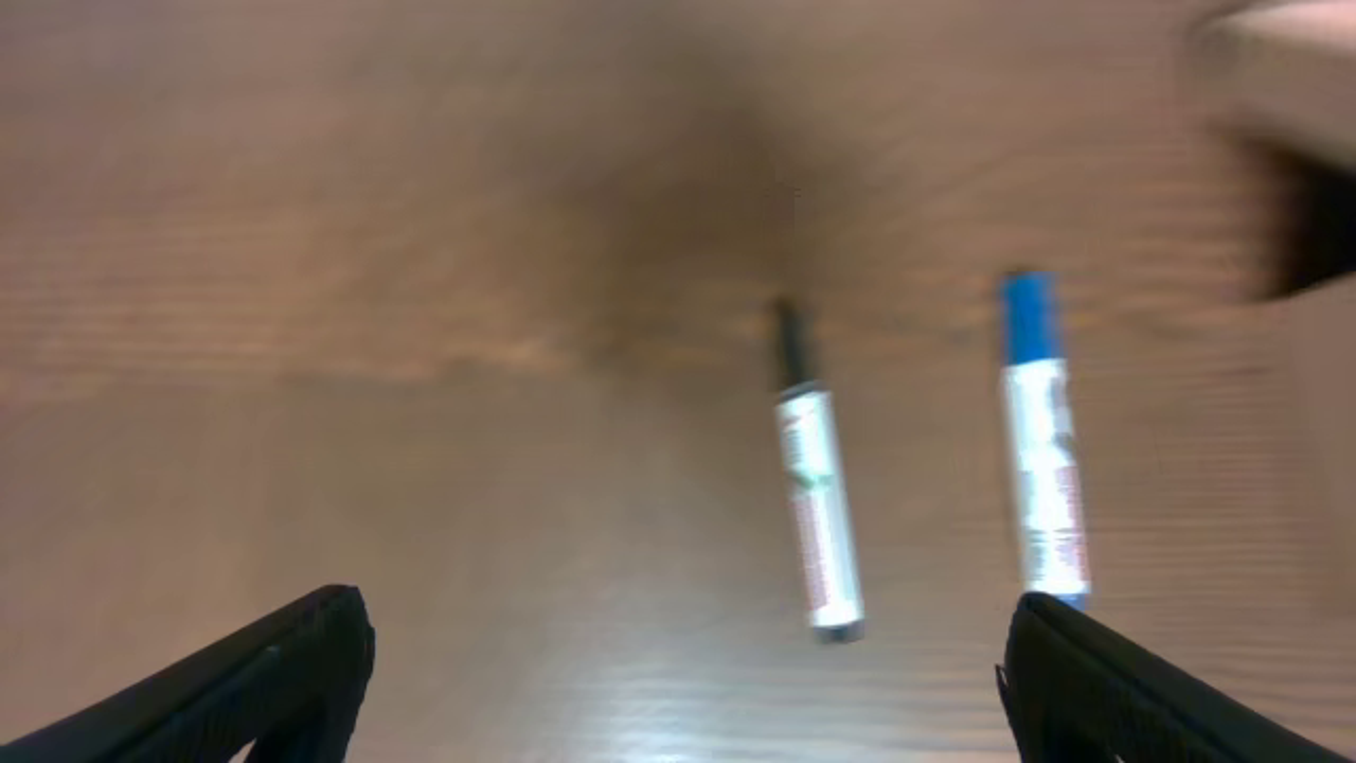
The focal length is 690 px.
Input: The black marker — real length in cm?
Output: approx. 14.8 centimeters
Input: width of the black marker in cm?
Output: approx. 2.4 centimeters
